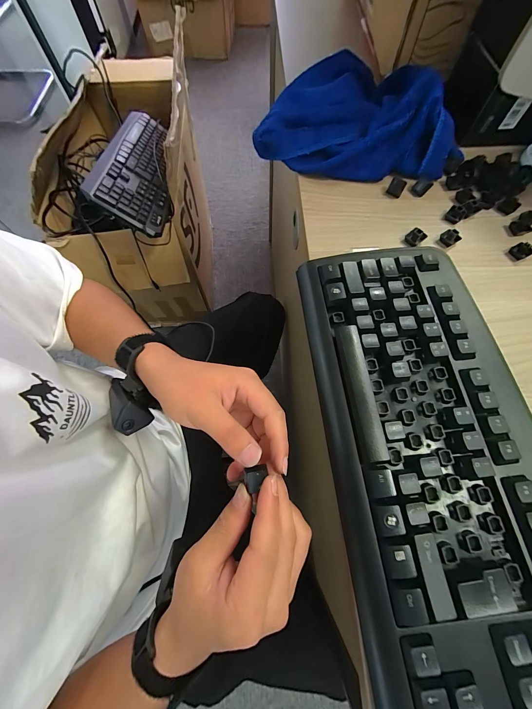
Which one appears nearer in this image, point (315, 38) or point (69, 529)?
point (69, 529)

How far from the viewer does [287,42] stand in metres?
0.684

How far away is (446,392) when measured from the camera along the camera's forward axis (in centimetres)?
23.6

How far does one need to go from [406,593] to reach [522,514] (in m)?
0.100

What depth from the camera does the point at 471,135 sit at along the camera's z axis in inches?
14.26

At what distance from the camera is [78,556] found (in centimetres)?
24.8

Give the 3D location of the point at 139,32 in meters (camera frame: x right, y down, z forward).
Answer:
(-0.814, -2.076, 1.787)

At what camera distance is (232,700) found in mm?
747

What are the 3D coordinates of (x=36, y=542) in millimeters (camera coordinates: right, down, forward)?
(-171, 141, 207)

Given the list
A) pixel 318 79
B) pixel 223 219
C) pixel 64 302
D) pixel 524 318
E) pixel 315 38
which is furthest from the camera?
pixel 223 219

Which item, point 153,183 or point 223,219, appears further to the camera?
point 223,219

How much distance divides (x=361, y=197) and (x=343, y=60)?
186 millimetres

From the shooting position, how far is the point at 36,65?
1.633 meters

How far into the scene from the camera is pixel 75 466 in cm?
24.9

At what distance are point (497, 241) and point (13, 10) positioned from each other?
287.8 centimetres

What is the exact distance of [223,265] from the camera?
122.2 centimetres

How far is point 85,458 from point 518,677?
1.150ft

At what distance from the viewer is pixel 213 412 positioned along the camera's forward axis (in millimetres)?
211

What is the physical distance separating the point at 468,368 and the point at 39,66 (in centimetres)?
265.6

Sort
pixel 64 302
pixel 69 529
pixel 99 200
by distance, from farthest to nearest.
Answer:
pixel 99 200, pixel 64 302, pixel 69 529

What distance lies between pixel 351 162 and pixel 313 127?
0.220 ft

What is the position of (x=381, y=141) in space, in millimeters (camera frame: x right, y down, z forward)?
(135, -248, 323)

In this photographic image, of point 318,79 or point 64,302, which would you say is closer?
point 64,302
